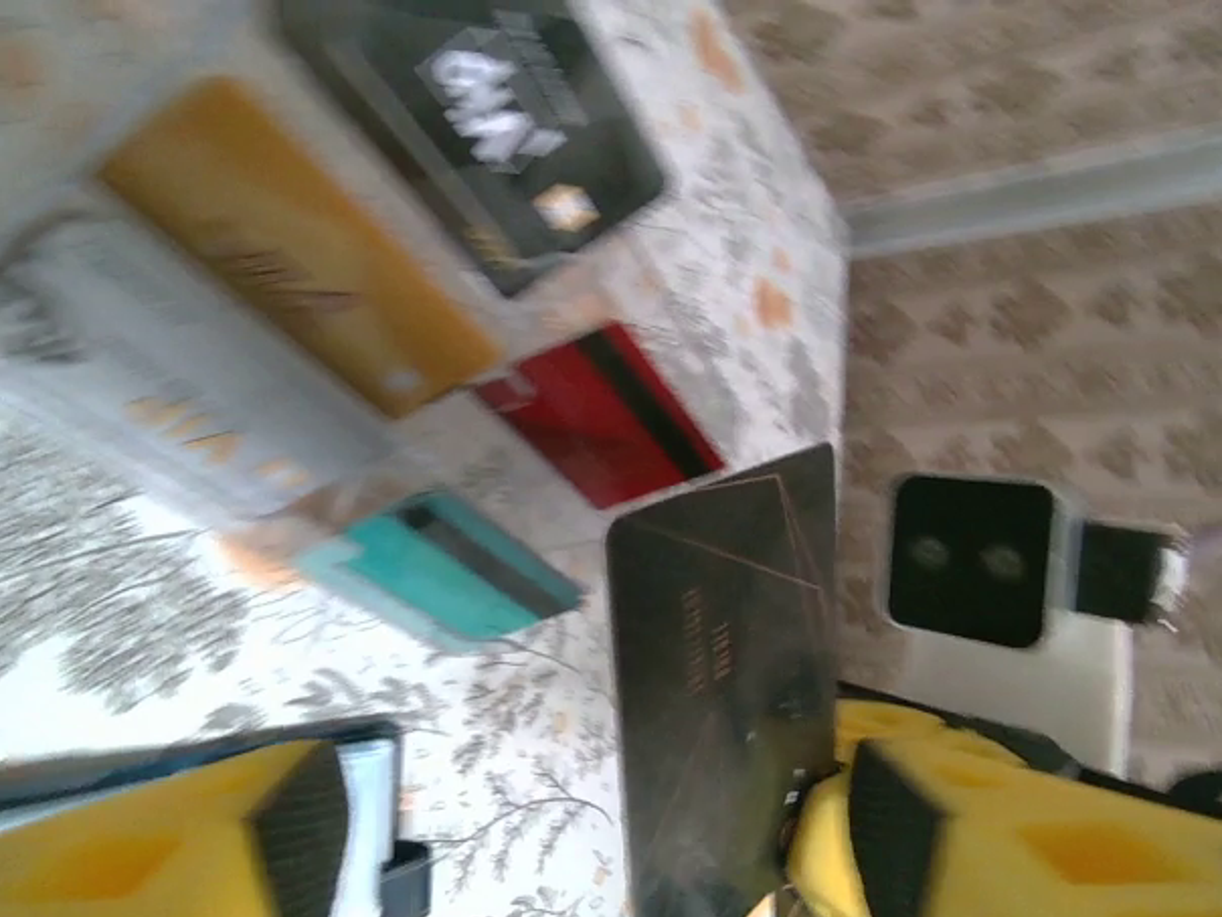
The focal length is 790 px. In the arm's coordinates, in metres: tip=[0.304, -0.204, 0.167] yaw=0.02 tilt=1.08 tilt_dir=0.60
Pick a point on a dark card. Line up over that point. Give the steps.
Dark card: pixel (715, 691)
Spot straight below the gripper: (22, 668)
Offset right in the image ~ 0.019 m
Offset up in the image ~ 0.007 m, ignoring height (the point only appears below the landing spot because of the viewpoint)
Image right, in the arm's axes = (cos(yaw), sin(yaw)) = (cos(0.02), sin(0.02)) = (1.000, 0.020)
Image up, in the arm's axes = (-sin(yaw), cos(yaw)) = (-0.020, 1.000)
Move = offset right * image right + offset up * image up = 0.019 * (1.000, 0.020) + 0.007 * (-0.020, 1.000) = (0.019, 0.007) m
Target = tip + move = (0.304, -0.204) + (0.019, 0.007) = (0.323, -0.197) m
Distance to move = sqrt(0.019**2 + 0.007**2) = 0.02025 m
Already lined up (within 0.02 m)? 0.02025 >= 0.02, so no
